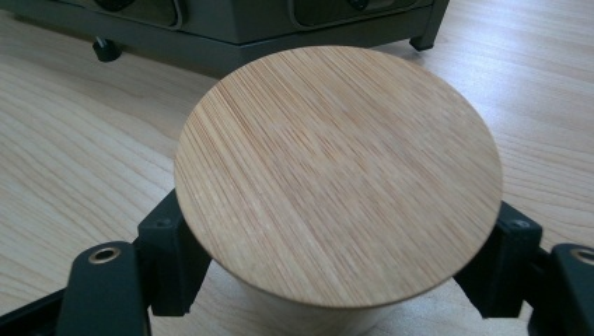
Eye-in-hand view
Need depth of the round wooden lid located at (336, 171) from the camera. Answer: It's about 6.5 cm away.
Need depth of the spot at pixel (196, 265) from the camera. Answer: It's about 7.9 cm away.
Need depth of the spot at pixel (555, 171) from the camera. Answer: It's about 15.5 cm away.
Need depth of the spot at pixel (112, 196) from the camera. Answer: It's about 15.2 cm away.
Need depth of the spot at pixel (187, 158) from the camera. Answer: It's about 6.8 cm away.
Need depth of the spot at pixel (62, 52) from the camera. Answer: It's about 23.2 cm away.
